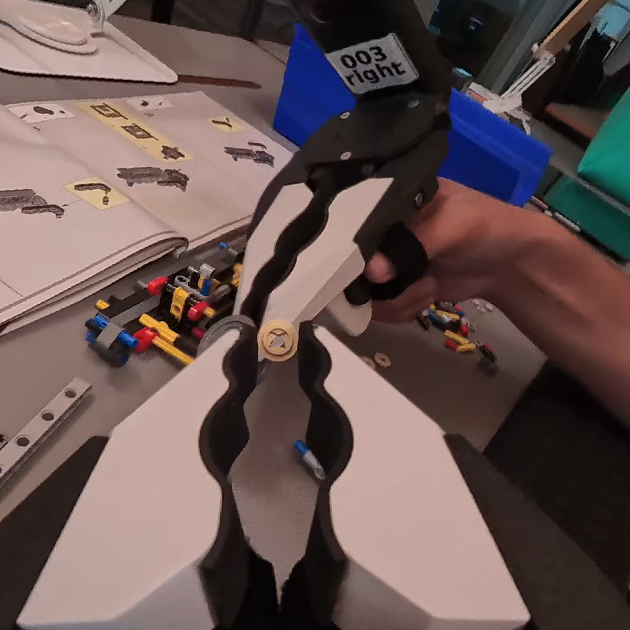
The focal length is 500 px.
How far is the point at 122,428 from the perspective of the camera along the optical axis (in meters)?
0.10

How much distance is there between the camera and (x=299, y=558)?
0.21 metres

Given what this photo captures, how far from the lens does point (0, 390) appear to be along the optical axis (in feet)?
0.69

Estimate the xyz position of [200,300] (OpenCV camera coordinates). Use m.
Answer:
(-0.065, -0.007, 0.277)

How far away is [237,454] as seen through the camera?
4.07 inches

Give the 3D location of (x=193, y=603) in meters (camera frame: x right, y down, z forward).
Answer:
(-0.017, 0.039, 0.061)

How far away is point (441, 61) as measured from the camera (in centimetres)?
27.9

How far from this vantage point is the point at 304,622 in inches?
6.95

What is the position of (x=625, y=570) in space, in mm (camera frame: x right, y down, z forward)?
(169, 140, 264)

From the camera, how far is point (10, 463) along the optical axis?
178mm

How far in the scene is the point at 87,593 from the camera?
6.0 centimetres

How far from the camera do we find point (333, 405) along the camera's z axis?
10.3 cm
